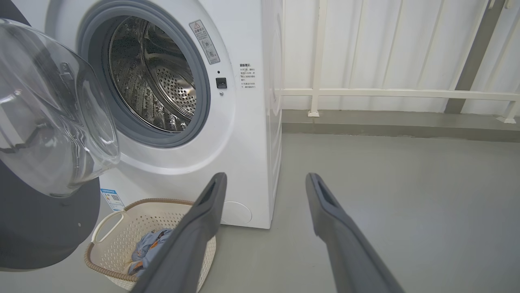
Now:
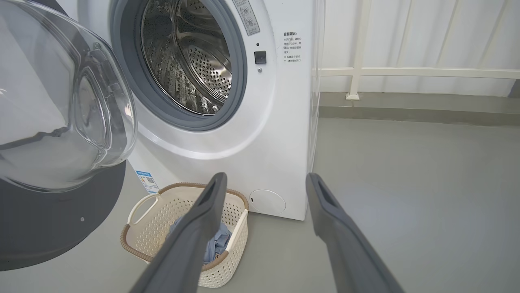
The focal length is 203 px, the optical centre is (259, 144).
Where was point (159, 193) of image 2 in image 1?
[125, 210]
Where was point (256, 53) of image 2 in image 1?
[217, 79]
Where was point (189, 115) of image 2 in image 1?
[156, 132]
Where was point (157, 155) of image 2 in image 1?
[123, 172]
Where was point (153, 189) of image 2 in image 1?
[118, 206]
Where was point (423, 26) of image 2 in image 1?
[369, 53]
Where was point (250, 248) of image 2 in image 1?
[217, 259]
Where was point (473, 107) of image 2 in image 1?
[414, 122]
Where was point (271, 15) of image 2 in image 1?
[229, 49]
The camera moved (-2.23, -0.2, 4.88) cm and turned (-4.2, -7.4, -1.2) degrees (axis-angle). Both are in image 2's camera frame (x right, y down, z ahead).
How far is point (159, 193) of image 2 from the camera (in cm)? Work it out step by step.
In image 1: (125, 210)
Lens distortion: small
With the camera's turn undone = (125, 210) rotated by (4.2, 7.4, 1.2) degrees = (161, 188)
Shift in y = 188 − 193 = -5 px, too small to triangulate
Depth ≈ 55.3 cm
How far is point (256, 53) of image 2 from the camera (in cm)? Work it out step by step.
In image 1: (217, 79)
Lens distortion: small
With the camera's turn undone = (217, 79) rotated by (4.2, 7.4, 1.2) degrees = (245, 63)
Shift in x = 245 − 256 = -11 px
Pixels from centre = 245 − 259 = -14 px
Depth = (focal length × move right − pixels from centre × move ahead) / shift = (203 × (-2.23) − (-14) × 4.88) / (-11) = (-452.69 − (-68.32)) / (-11) = -384.37 / (-11) = 34.9 cm
